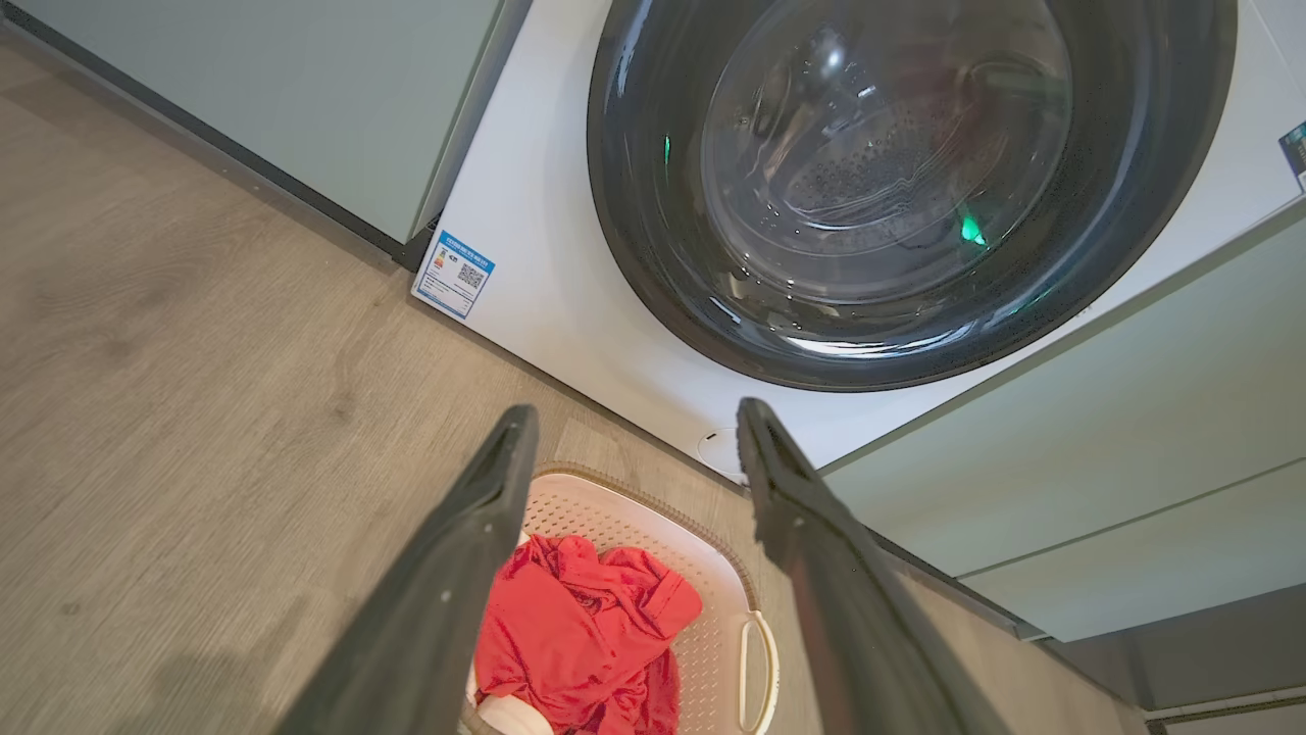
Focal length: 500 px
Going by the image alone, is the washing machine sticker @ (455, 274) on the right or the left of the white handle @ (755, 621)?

left

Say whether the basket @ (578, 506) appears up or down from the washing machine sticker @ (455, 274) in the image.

down

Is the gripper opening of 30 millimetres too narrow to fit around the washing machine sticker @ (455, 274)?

Yes

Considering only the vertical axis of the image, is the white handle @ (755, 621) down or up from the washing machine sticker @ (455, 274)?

down

